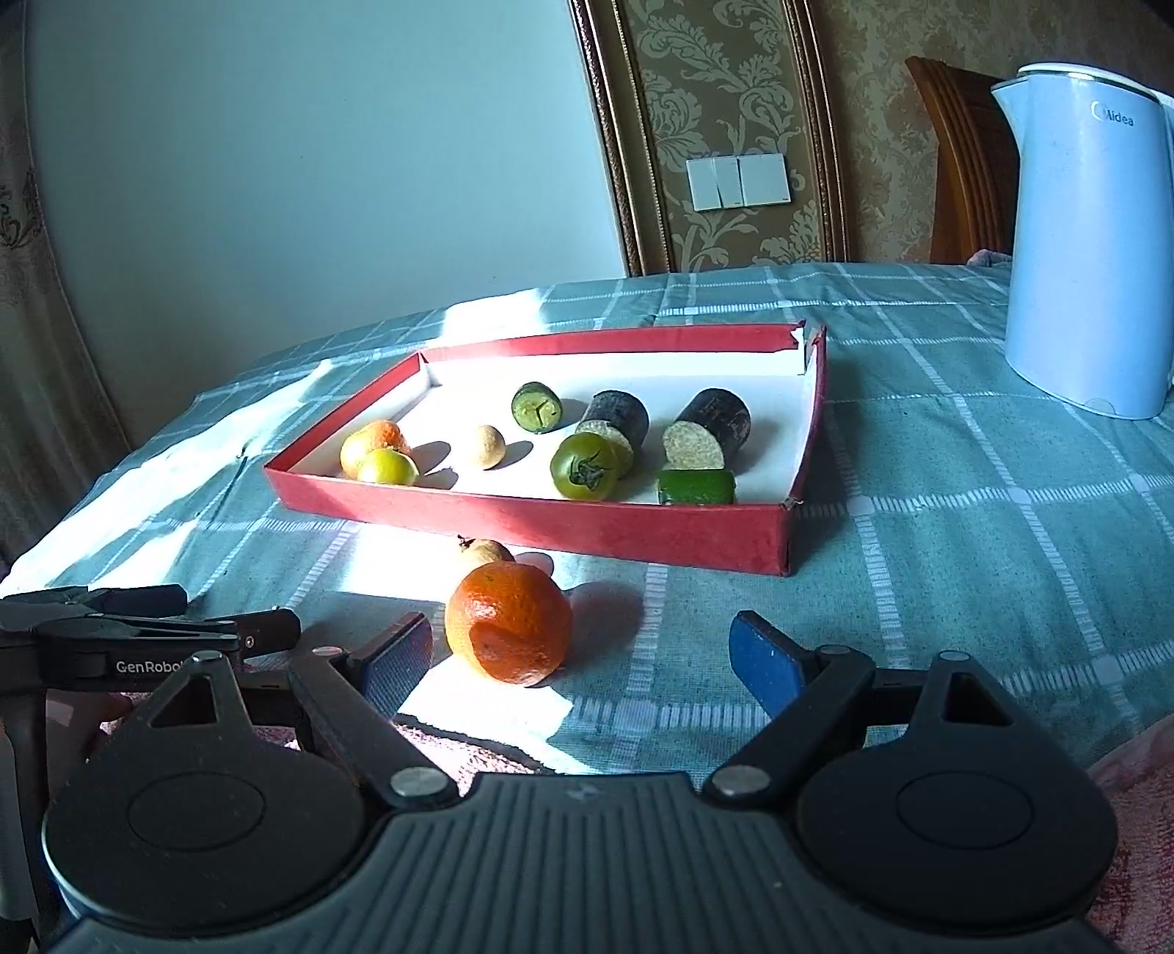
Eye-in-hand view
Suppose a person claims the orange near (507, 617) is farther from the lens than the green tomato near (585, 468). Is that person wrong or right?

wrong

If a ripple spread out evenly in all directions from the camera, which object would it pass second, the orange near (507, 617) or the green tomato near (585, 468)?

the green tomato

